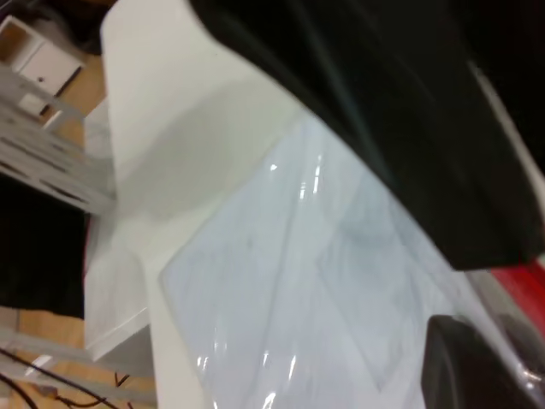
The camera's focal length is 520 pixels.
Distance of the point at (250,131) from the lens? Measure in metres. The point at (250,131) sits about 0.402 metres away.
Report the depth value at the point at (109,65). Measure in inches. The depth is 24.7 inches.
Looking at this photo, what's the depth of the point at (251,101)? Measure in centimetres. Approximately 41.6 centimetres.
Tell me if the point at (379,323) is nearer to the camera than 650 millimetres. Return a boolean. True
